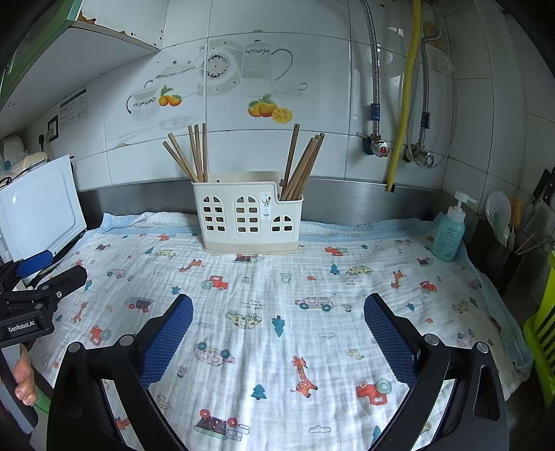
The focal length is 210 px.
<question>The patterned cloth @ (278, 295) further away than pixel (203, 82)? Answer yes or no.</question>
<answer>no</answer>
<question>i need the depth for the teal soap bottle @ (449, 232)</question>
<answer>14 in</answer>
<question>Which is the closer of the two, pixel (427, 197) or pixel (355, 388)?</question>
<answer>pixel (355, 388)</answer>
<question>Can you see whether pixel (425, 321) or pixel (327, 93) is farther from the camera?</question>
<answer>pixel (327, 93)</answer>
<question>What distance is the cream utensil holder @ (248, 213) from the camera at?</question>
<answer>14 in</answer>
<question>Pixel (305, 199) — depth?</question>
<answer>19 in</answer>
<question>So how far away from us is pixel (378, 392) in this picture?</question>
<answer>7 in</answer>
